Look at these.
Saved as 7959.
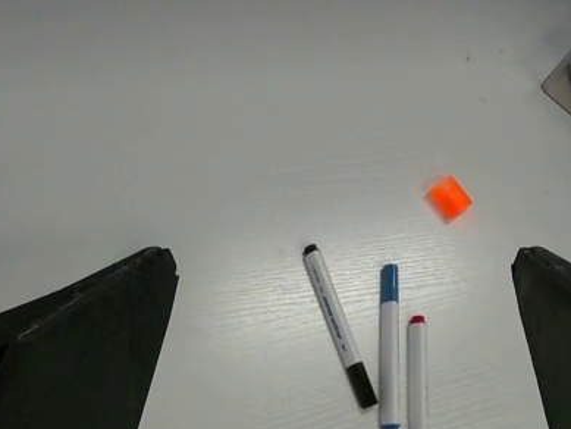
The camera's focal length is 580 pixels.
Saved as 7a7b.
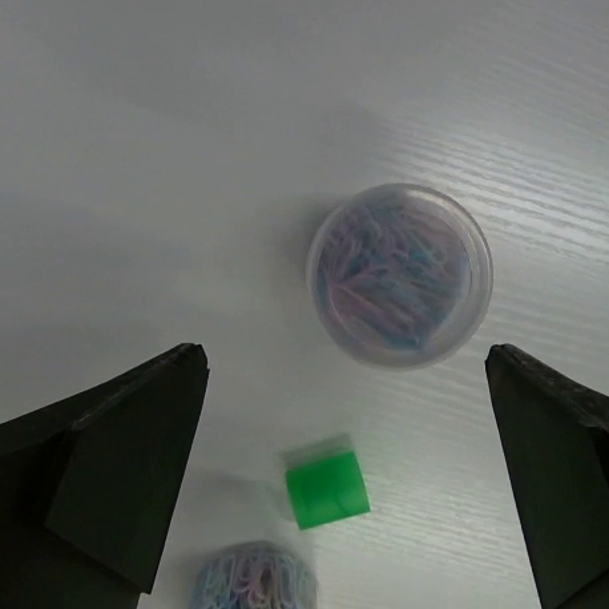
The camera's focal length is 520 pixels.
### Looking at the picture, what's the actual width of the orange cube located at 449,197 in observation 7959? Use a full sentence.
Width-wise, the orange cube located at 449,197 in observation 7959 comes in at 3.0 centimetres.

